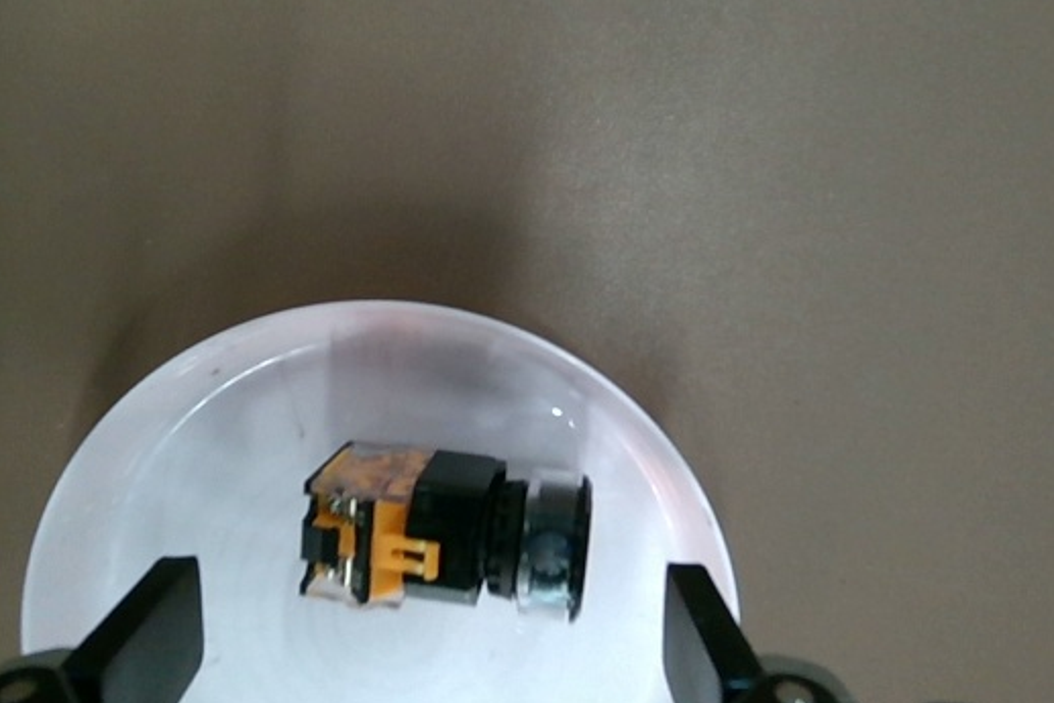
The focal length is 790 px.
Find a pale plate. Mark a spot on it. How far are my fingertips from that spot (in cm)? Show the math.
Where the fingertips would meet: pixel (440, 581), depth ≈ 16.4 cm
Pale plate: pixel (427, 689), depth ≈ 22.1 cm
Forward = object depth − fingertip depth = 22.1 − 16.4 = 5.7 cm
Right of the fingertips ≈ -0.7 cm
Down from the fingertips ≈ 5.1 cm
Distance = √(forward² + right² + down²) = √(5.7² + (-0.7)² + 5.1²) = 7.7 cm
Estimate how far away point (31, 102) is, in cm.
20.3
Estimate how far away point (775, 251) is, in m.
0.209
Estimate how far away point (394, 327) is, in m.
0.198
